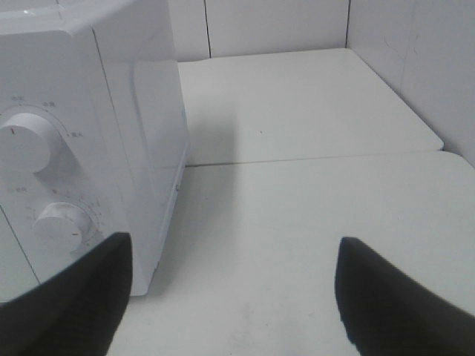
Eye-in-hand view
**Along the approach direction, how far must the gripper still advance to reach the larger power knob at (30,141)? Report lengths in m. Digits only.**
0.131

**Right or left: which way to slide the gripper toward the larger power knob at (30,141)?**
left

